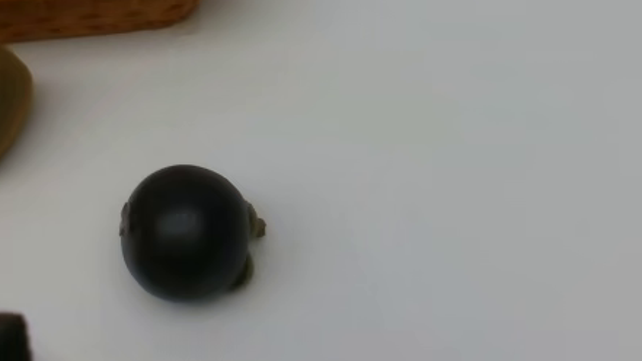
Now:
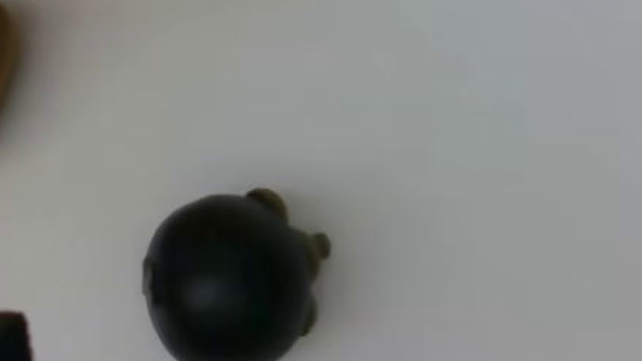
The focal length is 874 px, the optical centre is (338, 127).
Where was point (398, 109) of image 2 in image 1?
[322, 147]
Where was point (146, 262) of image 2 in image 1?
[126, 206]
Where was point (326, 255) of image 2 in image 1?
[263, 234]
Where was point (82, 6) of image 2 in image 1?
[84, 85]
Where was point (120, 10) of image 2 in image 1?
[113, 87]
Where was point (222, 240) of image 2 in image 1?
[185, 182]
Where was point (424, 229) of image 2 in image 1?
[341, 222]
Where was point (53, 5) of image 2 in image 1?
[62, 84]
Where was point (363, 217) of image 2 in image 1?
[294, 215]
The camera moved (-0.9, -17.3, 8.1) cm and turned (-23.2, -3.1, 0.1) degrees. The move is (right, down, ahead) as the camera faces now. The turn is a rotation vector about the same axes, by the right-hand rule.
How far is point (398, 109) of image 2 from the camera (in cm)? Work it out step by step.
In image 1: (322, 147)
Lens distortion: small
With the camera's turn undone = (322, 147) rotated by (23.2, 3.1, -0.1) degrees = (370, -224)
Disparity in y = -224 - 109 = -333 px
Pixels from centre = -224 - 127 = -351 px
Depth = (focal length × move down - pixels from centre × move ahead) / disparity = (874 × (-17.3) - (-351) × 8.1) / (-333) = (-15120.2 - (-2843.1)) / (-333) = -12277.1 / (-333) = 36.9 cm
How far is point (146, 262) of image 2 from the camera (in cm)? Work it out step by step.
In image 1: (126, 206)
Lens distortion: small
With the camera's turn undone = (126, 206) rotated by (23.2, 3.1, -0.1) degrees = (167, -156)
Disparity in y = -156 - 262 = -418 px
Pixels from centre = -156 - 127 = -283 px
Depth = (focal length × move down - pixels from centre × move ahead) / disparity = (874 × (-17.3) - (-283) × 8.1) / (-418) = (-15120.2 - (-2292.3)) / (-418) = -12827.9 / (-418) = 30.7 cm
